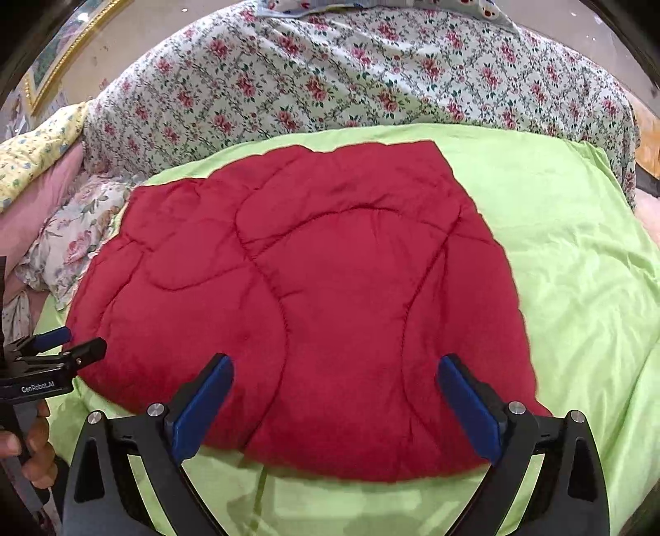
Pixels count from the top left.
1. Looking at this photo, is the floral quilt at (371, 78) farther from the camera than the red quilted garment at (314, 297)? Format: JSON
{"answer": true}
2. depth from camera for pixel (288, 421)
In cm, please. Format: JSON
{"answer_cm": 11.3}
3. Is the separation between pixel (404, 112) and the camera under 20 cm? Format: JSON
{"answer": false}
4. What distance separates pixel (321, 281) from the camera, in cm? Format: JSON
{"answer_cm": 15.0}
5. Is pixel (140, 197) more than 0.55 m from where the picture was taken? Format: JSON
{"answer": false}
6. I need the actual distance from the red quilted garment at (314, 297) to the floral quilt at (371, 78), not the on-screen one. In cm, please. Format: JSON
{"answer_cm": 45.9}
